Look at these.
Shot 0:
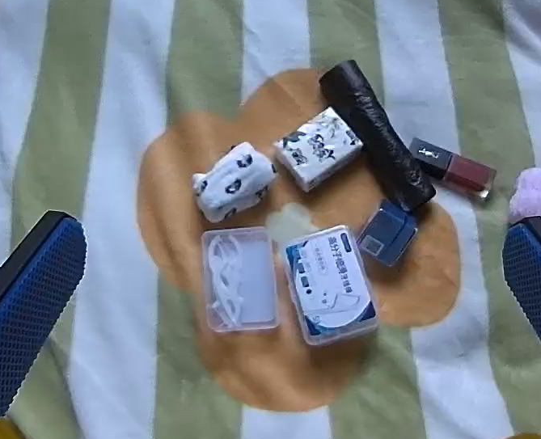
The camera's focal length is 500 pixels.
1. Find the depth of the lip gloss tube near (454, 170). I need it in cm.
The lip gloss tube near (454, 170) is at a depth of 41.6 cm.
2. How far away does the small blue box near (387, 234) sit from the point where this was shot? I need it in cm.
The camera sees the small blue box near (387, 234) at a depth of 38.4 cm.
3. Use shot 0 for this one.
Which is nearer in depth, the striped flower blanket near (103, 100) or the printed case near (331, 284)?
Looking at the striped flower blanket near (103, 100) and the printed case near (331, 284), what sits nearer the lens is the printed case.
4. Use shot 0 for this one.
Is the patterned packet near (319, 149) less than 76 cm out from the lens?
yes
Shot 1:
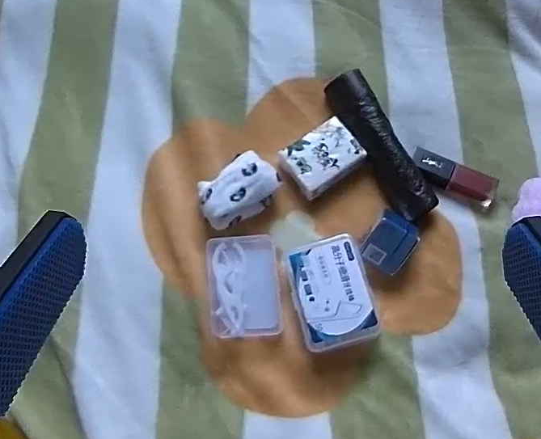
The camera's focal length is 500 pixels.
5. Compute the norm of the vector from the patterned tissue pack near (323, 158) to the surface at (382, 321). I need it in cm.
From the patterned tissue pack near (323, 158) to the surface at (382, 321) it is 14.7 cm.
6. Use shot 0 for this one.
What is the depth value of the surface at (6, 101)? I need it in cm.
Seen from the camera, the surface at (6, 101) lies at a depth of 44.1 cm.
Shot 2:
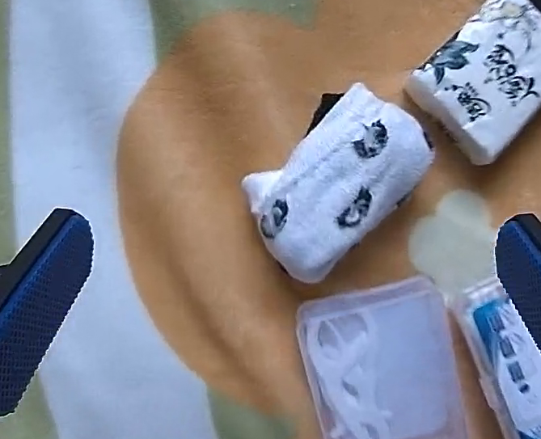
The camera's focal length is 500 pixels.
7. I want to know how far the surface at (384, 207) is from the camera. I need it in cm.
The depth of the surface at (384, 207) is 16.7 cm.
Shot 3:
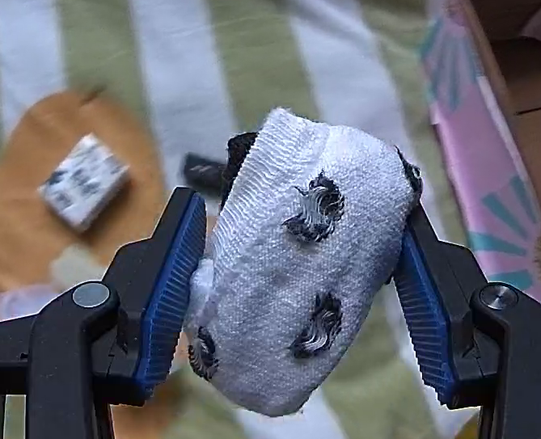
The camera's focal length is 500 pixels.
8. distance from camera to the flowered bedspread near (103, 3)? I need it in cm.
The range from the camera to the flowered bedspread near (103, 3) is 40.2 cm.
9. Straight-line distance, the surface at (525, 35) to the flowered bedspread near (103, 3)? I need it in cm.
The direct distance between the surface at (525, 35) and the flowered bedspread near (103, 3) works out to 41.6 cm.
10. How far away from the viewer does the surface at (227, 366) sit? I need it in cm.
Along the camera's viewing axis, the surface at (227, 366) is 10.7 cm out.
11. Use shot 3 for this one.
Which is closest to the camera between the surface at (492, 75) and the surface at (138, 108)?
Between the surface at (492, 75) and the surface at (138, 108), the one more in the foreground is the surface at (492, 75).
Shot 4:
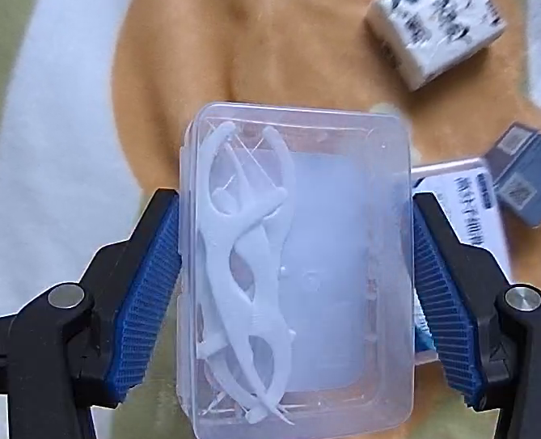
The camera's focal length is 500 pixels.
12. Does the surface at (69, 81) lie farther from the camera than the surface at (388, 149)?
yes
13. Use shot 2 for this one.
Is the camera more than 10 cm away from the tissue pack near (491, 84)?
yes
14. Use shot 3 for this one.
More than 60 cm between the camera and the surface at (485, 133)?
no
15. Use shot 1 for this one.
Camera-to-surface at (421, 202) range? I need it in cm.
The depth at the surface at (421, 202) is 40.8 cm.
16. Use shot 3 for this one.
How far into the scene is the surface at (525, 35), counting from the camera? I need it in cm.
As far as I can tell, the surface at (525, 35) is 43.2 cm from the camera.
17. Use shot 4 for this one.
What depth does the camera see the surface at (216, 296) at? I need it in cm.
The image puts the surface at (216, 296) at a depth of 10.6 cm.
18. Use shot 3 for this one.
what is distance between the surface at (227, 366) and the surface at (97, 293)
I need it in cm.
As the crow flies, the surface at (227, 366) to the surface at (97, 293) is 3.8 cm.
